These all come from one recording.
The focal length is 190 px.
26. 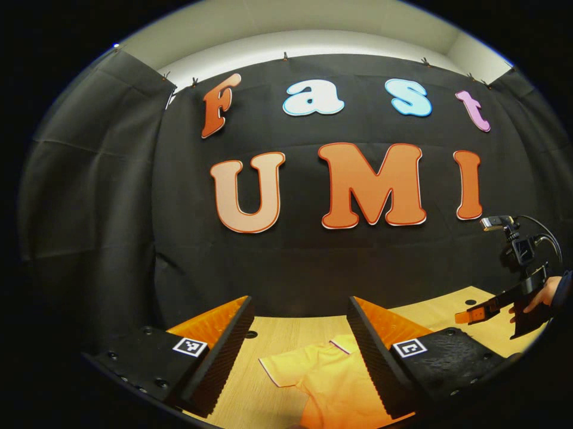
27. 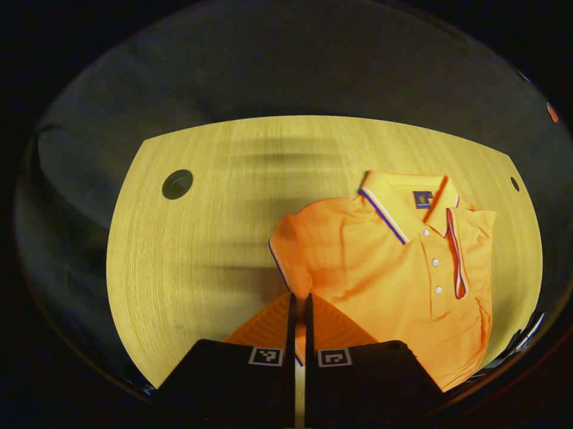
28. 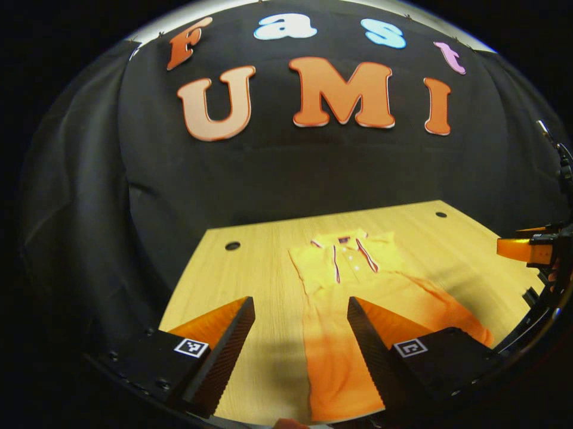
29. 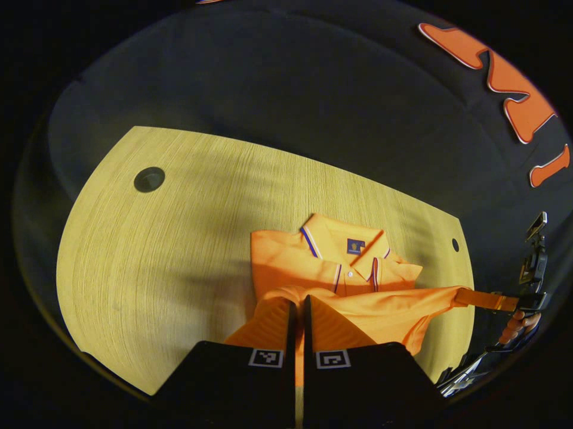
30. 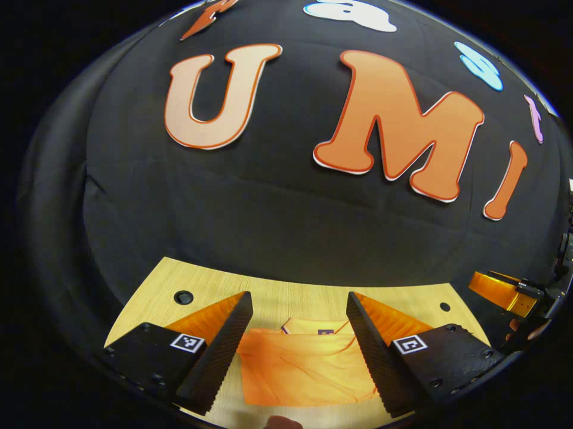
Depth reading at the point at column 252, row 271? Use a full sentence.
The camera is separated from the point at column 252, row 271 by 0.523 m.
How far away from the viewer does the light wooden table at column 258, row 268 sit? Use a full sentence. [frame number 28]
The light wooden table at column 258, row 268 has a depth from the camera of 0.516 m.
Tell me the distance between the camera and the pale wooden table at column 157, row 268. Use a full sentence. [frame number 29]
The pale wooden table at column 157, row 268 appears at a camera distance of 0.217 m.
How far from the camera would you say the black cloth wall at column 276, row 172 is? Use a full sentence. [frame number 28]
Relative to the camera, the black cloth wall at column 276, row 172 sits at a depth of 0.708 m.
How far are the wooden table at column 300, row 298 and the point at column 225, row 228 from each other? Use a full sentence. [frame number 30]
The wooden table at column 300, row 298 and the point at column 225, row 228 sit about 0.331 m from each other.
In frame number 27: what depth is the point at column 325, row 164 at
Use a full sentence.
The point at column 325, row 164 sits 0.287 m from the camera.
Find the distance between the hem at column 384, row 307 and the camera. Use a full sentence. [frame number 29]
The hem at column 384, row 307 sits 0.204 m from the camera.
